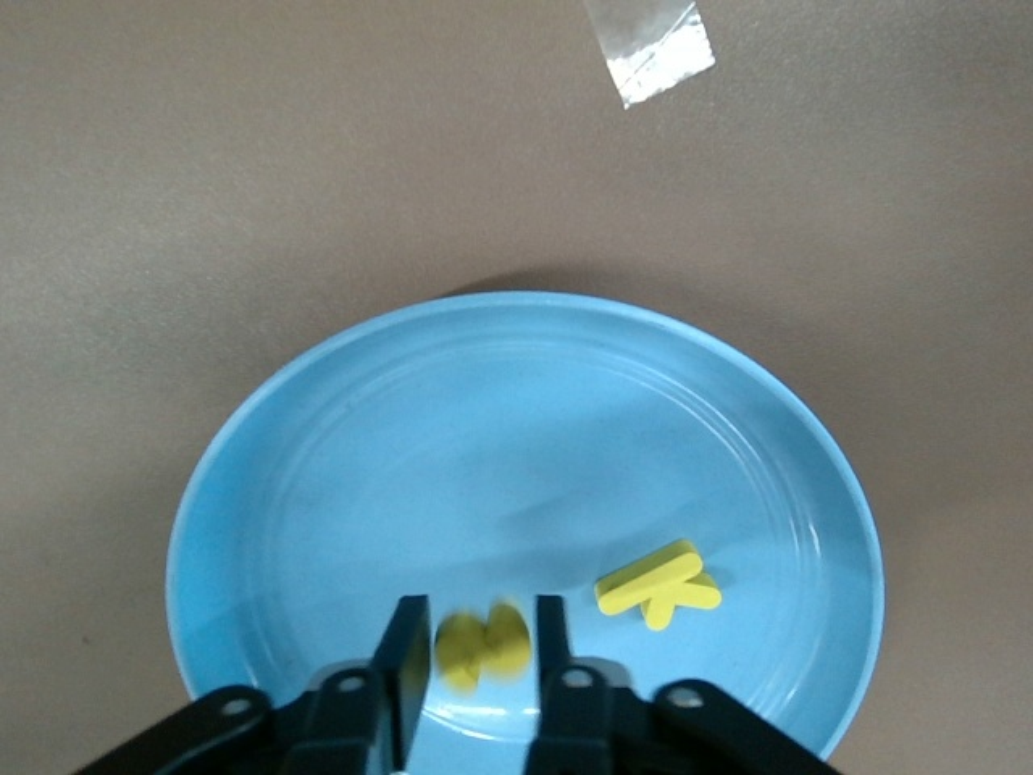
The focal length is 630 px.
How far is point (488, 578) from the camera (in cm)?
19.0
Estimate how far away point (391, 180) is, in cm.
16.0
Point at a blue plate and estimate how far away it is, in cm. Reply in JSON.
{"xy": [472, 451], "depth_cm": 17.7}
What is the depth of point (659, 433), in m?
0.173
